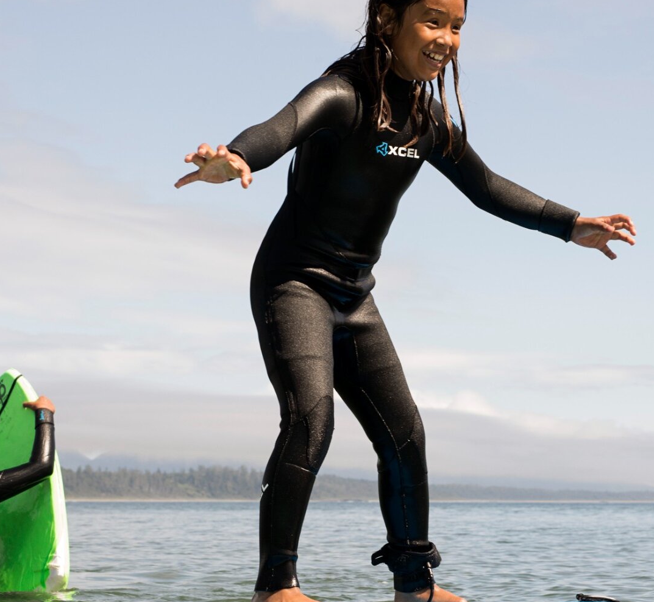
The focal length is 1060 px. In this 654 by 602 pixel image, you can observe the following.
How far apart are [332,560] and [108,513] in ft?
163

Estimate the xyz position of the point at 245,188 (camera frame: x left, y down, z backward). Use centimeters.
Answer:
(26, -35, -333)

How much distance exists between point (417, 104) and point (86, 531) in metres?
23.8

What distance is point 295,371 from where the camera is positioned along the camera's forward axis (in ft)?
13.3

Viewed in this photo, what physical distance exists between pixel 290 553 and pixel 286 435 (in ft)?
1.46

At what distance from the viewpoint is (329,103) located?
13.2 ft

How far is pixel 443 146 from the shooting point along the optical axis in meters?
4.51

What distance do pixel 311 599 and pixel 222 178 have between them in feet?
5.53

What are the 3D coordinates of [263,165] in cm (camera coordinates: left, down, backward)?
(21, -45, -353)

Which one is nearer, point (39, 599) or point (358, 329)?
point (358, 329)

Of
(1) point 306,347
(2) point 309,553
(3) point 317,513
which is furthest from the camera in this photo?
(3) point 317,513

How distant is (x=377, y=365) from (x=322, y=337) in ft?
1.29

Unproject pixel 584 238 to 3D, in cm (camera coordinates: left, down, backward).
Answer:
(-114, -28, -465)

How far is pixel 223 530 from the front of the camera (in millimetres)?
29479

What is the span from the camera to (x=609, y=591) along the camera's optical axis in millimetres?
8095

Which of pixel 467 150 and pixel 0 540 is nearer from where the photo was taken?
pixel 467 150

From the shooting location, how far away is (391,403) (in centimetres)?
446

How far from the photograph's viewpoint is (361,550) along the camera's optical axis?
14981 mm

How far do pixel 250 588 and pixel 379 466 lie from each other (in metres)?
3.98

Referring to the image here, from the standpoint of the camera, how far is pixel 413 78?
14.2ft

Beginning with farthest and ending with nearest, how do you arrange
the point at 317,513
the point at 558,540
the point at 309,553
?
the point at 317,513 > the point at 558,540 > the point at 309,553

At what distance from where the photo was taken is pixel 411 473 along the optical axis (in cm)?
448

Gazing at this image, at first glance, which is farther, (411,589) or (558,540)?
(558,540)
